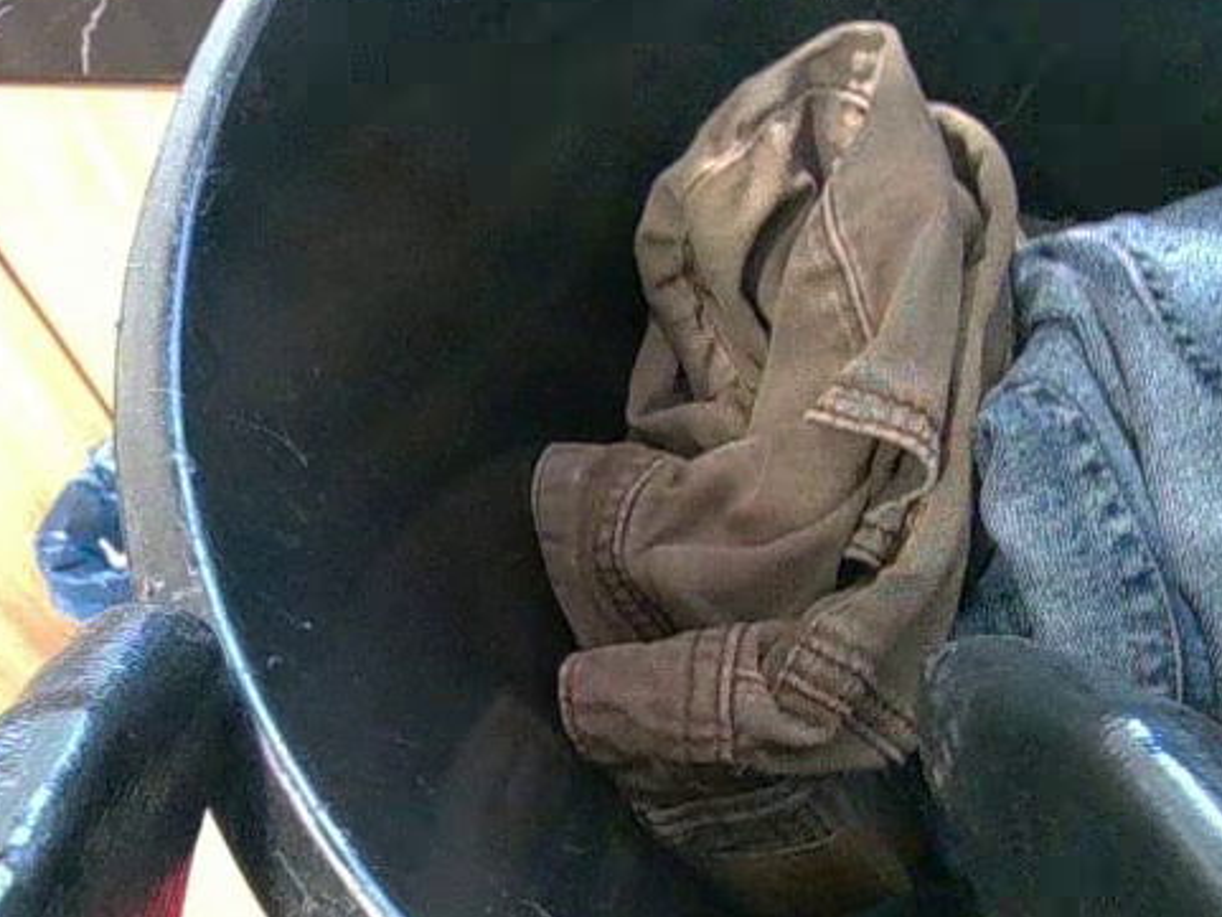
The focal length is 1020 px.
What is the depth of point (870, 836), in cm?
20.0
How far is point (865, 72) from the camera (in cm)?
21.6
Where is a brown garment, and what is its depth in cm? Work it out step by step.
Pixel: (755, 560)
Edges: (684, 852), (849, 25)
Size in the image = sqrt((849 - 684)^2 + (852 - 25)^2) = 843 px
True size ≈ 18.2 cm
Distance from the camera = focal length * true size / size in the image = 1020 * 18.2 / 843 = 22.0 cm
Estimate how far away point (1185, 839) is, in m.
0.065
